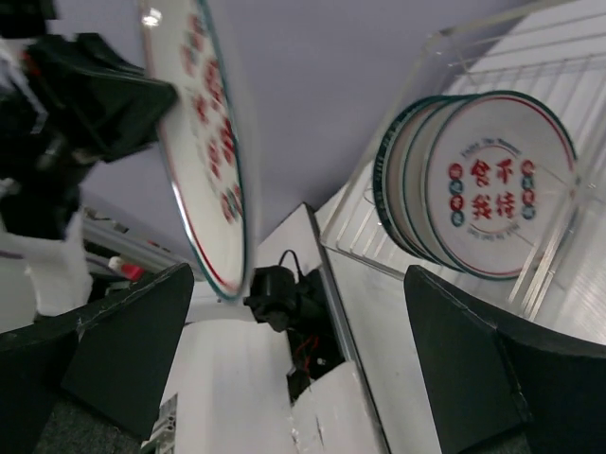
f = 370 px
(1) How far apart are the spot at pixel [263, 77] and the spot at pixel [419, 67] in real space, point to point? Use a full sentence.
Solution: The Euclidean distance from the spot at pixel [263, 77] to the spot at pixel [419, 67] measures 296 millimeters.
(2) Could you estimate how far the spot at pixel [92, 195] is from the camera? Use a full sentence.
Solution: The z-distance from the camera to the spot at pixel [92, 195] is 737 millimeters.
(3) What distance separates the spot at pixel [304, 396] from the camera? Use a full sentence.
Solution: The spot at pixel [304, 396] lies at roughly 595 millimeters from the camera.
